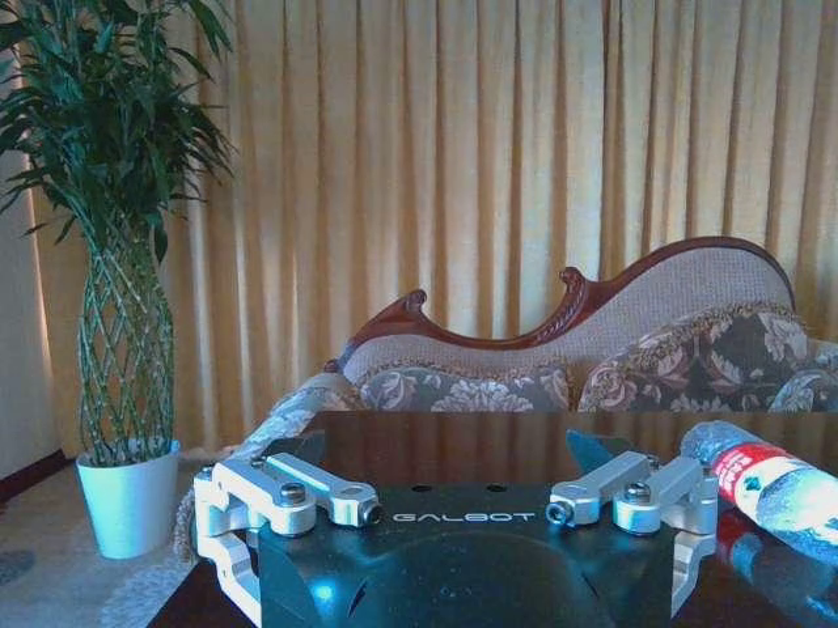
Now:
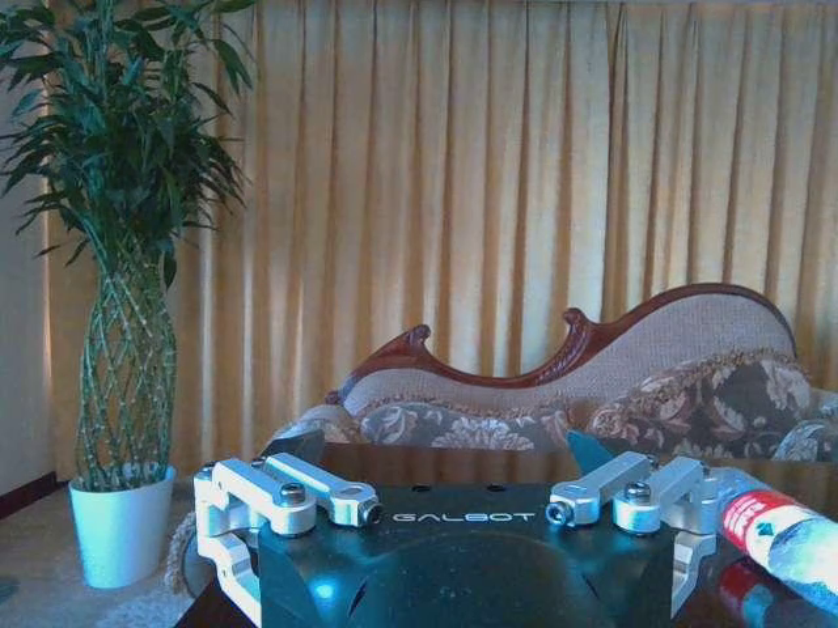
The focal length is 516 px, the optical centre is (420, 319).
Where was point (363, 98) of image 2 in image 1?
[348, 57]
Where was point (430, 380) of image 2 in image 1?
[428, 344]
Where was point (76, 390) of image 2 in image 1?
[75, 369]
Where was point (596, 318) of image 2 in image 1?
[594, 276]
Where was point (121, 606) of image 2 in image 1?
[136, 575]
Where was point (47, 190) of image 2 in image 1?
[29, 166]
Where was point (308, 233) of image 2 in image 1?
[299, 201]
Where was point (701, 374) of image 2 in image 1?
[698, 329]
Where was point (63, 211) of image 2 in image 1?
[46, 188]
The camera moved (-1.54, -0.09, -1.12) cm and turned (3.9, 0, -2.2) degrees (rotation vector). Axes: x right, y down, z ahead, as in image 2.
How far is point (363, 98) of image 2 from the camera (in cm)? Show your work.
Same point in image 1: (348, 57)
Lens distortion: small
Corrected for the turn = (348, 57) rotated by (-3.9, 0, 2.2) degrees = (359, 97)
Shift in x = 359 - 363 = -4 px, too small to triangulate
Depth ≈ 239.3 cm
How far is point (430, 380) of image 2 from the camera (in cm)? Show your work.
Same point in image 1: (428, 344)
Lens distortion: small
Corrected for the turn = (428, 344) rotated by (-3.9, 0, 2.2) degrees = (426, 380)
Shift in x = 426 - 430 = -4 px, too small to triangulate
Depth ≈ 185.5 cm
